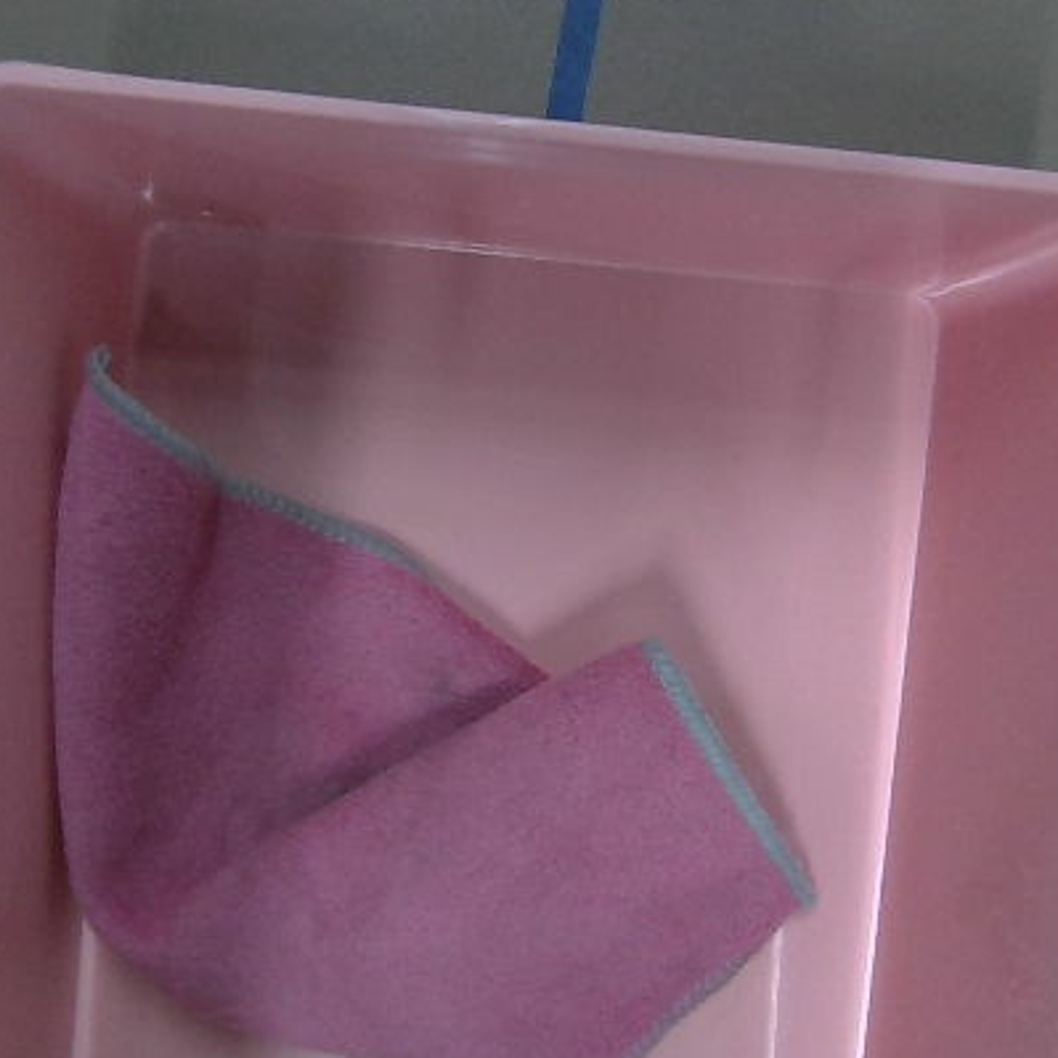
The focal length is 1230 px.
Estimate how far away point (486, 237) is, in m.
0.33
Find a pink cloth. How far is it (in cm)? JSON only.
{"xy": [401, 863], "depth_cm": 31.2}
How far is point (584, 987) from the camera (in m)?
0.32
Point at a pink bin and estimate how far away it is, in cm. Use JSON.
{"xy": [536, 144], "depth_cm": 24.0}
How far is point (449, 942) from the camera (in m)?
0.31
